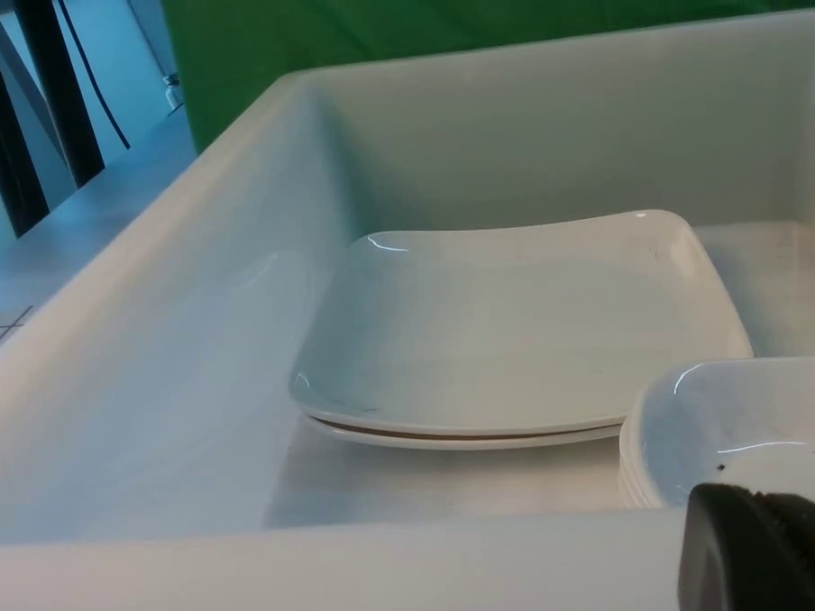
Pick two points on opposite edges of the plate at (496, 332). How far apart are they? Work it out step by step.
Physical span: about 24.2 cm
Edges: (302, 346), (735, 310)
Apparent span = sqrt((735 - 302)^2 + (346 - 310)^2) = 434 px
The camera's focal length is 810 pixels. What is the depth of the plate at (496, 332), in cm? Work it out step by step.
Depth = focal length * physical span / apparent span = 810 * 24.2 / 434 = 45.2 cm
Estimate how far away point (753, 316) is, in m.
0.49
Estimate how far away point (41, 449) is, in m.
0.24
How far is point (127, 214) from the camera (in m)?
0.83
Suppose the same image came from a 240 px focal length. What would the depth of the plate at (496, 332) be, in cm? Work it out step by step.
Depth = focal length * physical span / apparent span = 240 * 24.2 / 434 = 13.4 cm
